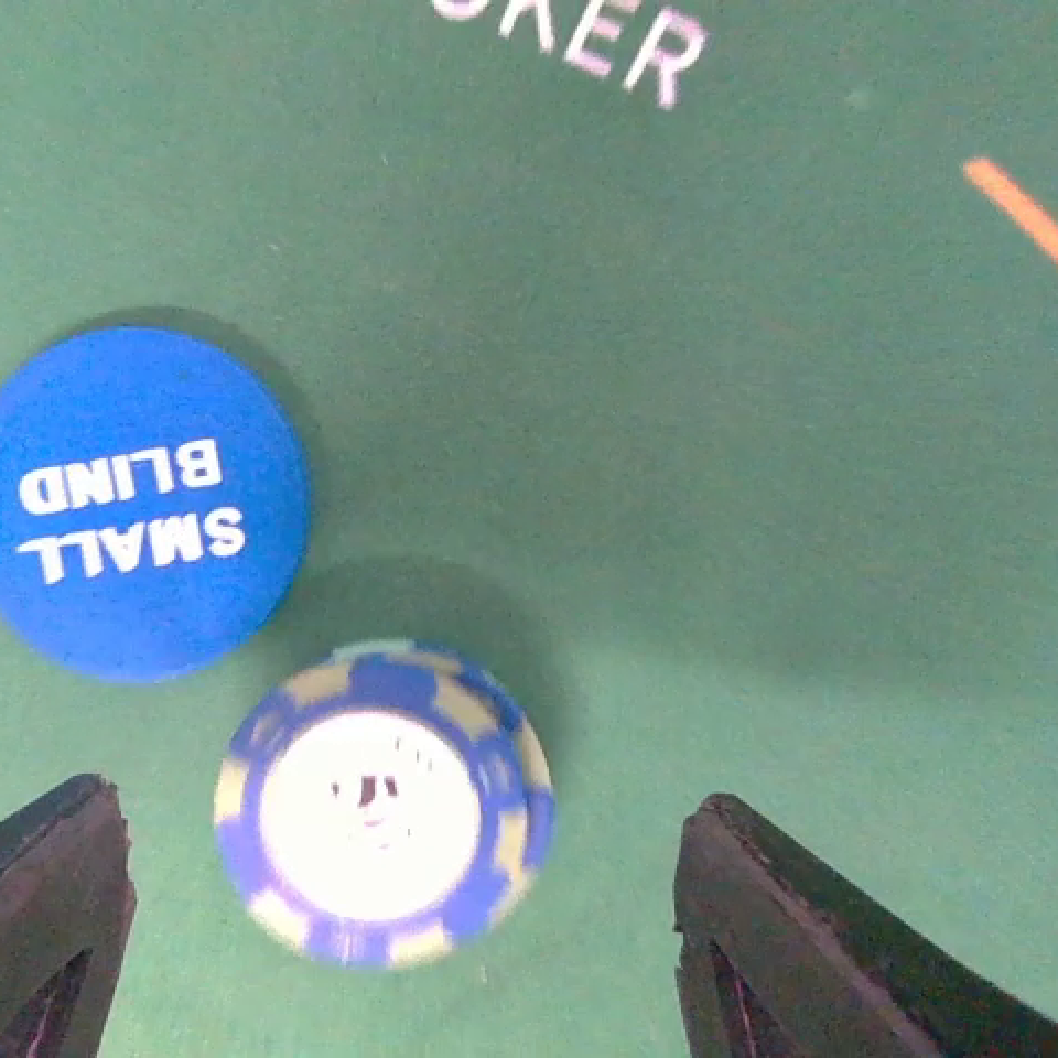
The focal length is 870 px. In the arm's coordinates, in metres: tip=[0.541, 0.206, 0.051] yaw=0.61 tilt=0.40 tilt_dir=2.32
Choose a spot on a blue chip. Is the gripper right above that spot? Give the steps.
Blue chip: pixel (137, 501)
Going straight down, the gripper lands at: (416, 791)
Error right in the image ≈ -0.039 m
Error up in the image ≈ 0.036 m
Image right, in the arm's axes = (cos(yaw), sin(yaw)) = (cos(0.61), sin(0.61)) = (0.820, 0.573)
Image up, in the arm's axes = (-sin(yaw), cos(yaw)) = (-0.573, 0.820)
Move = error right × image right + error up × image up = -0.039 × (0.820, 0.573) + 0.036 × (-0.573, 0.820) = (-0.053, 0.007) m
Goal = tip + move = (0.541, 0.206) + (-0.053, 0.007) = (0.488, 0.213) m
Length of the move = √((-0.053)² + 0.007²) = 0.053 m
Lined up (within 0.02 m)? 0.053 ≥ 0.02, so no
